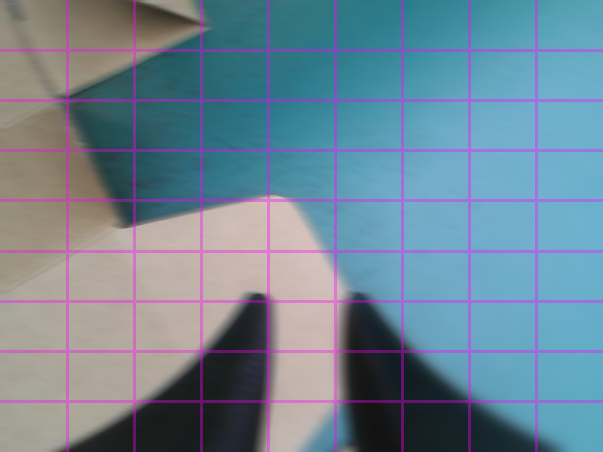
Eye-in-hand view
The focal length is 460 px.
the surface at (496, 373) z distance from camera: 0.301 m
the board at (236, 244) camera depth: 0.299 m
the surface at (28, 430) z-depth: 0.265 m
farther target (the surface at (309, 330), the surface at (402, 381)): the surface at (309, 330)
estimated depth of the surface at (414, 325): 0.302 m
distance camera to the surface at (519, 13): 0.345 m
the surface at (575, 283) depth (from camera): 0.315 m
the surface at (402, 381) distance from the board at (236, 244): 0.228 m
